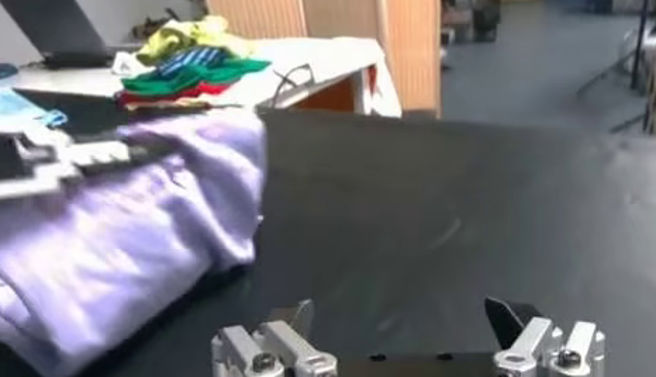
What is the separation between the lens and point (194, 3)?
414.0cm

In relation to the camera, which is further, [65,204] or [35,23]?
[35,23]

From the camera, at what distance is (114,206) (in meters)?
0.311

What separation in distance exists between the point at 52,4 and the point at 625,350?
1619 millimetres

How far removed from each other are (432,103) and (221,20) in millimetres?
1828

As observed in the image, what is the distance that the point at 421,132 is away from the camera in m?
0.626

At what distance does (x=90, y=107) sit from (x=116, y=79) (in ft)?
0.962

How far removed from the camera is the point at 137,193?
1.049ft

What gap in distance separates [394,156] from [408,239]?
7.22 inches

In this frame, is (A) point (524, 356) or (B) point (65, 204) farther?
(B) point (65, 204)

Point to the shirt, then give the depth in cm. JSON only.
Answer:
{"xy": [124, 245], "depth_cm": 31.2}

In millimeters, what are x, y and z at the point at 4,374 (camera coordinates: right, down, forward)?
(-226, 131, 346)

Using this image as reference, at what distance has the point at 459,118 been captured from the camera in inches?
114.31

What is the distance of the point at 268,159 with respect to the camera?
2.078 feet

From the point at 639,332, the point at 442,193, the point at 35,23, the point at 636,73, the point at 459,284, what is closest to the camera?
the point at 639,332

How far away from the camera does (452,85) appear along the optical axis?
11.711 feet

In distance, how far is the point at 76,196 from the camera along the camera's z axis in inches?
11.78

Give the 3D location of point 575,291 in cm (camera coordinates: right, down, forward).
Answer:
(18.1, 7.6, 31.9)
